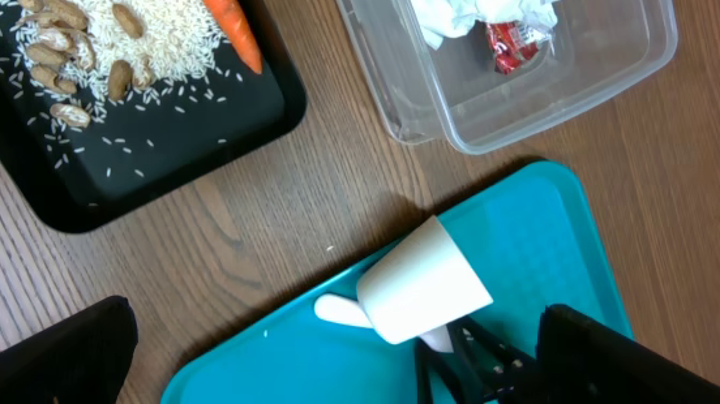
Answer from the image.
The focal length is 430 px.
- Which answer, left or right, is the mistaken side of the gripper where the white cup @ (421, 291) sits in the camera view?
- Left
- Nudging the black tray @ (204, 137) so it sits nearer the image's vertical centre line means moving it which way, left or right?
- Right
